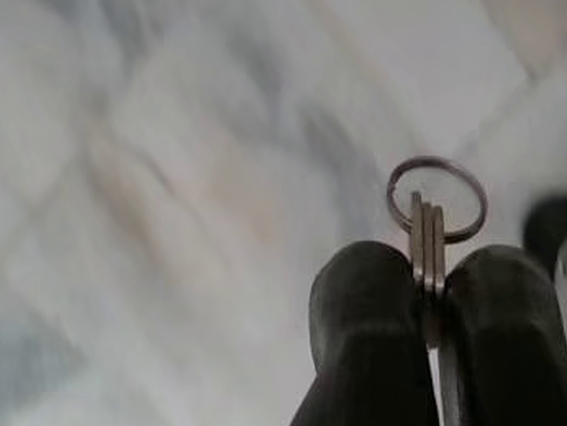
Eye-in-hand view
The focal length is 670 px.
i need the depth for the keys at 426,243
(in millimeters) Approximately 101 millimeters
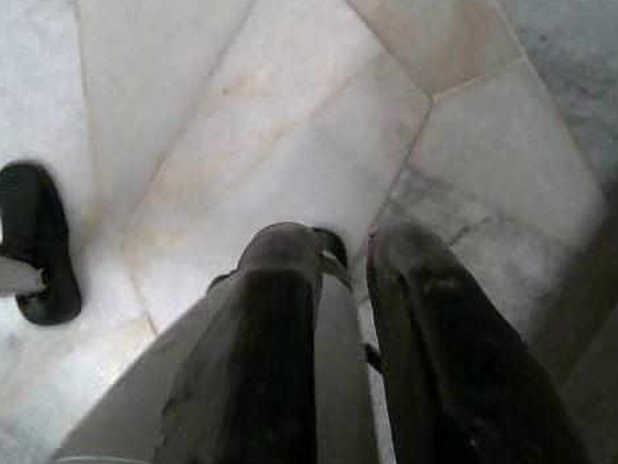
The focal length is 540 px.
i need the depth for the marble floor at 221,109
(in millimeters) Approximately 618 millimeters
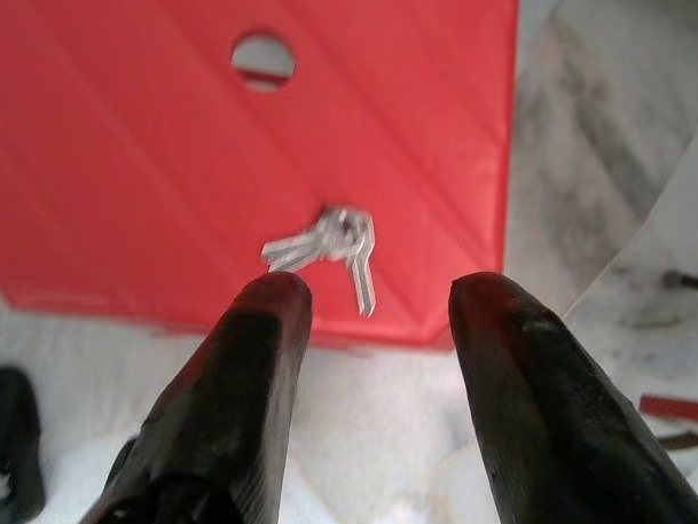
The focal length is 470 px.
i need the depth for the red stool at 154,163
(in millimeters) Approximately 197 millimeters
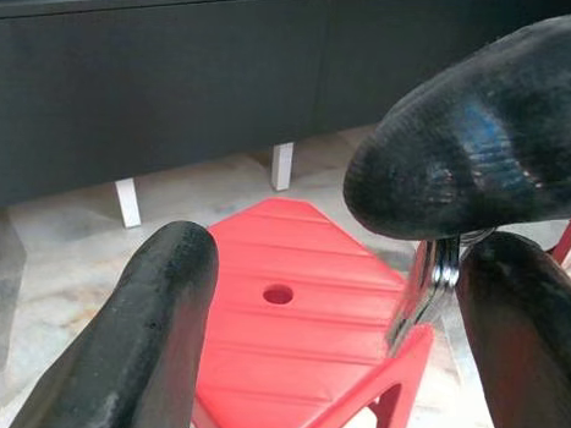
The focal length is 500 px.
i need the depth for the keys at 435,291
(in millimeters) Approximately 93 millimeters
